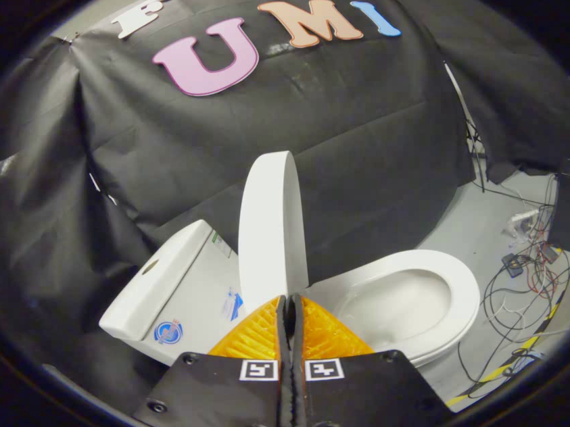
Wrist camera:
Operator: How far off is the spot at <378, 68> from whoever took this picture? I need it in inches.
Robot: 23in
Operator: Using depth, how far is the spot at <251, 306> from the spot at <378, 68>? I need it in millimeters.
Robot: 879mm
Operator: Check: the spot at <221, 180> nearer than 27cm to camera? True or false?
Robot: false
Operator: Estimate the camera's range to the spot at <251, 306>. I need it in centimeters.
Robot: 13cm
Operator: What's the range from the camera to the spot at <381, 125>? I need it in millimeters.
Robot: 640mm
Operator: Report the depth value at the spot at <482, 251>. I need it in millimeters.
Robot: 600mm
